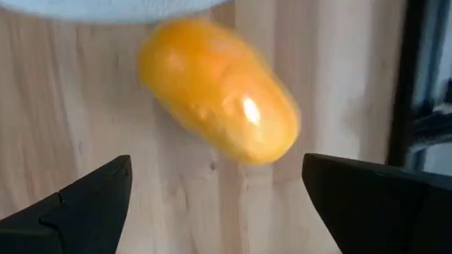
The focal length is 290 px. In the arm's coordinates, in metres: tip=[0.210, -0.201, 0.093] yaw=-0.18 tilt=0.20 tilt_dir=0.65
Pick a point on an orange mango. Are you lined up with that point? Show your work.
Orange mango: at (218, 90)
Going straight down, the gripper lands at: (197, 130)
Gap right in the image ≈ 0.010 m
Gap up in the image ≈ 0.023 m
Image right, in the arm's axes = (cos(yaw), sin(yaw)) = (cos(-0.18), sin(-0.18)) = (0.984, -0.179)
Image up, in the arm's axes = (-sin(yaw), cos(yaw)) = (0.179, 0.984)
Move = gap right · image right + gap up · image up = 0.010 · (0.984, -0.179) + 0.023 · (0.179, 0.984) = (0.014, 0.021) m
Target = tip + move = (0.210, -0.201) + (0.014, 0.021) = (0.224, -0.180) m
Distance to move = √(0.014² + 0.021²) = 0.025 m
Lined up (within 0.02 m)? 0.025 ≥ 0.02, so no
